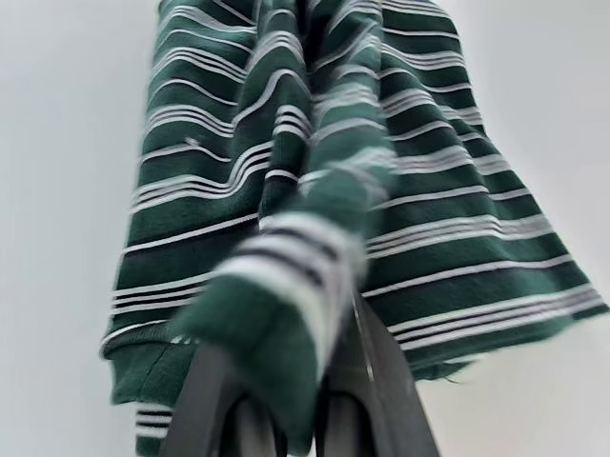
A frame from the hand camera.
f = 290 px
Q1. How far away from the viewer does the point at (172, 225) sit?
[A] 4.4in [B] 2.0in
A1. A

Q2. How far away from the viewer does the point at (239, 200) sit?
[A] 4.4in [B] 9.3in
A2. A

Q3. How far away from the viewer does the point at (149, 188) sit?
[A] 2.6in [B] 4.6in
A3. B

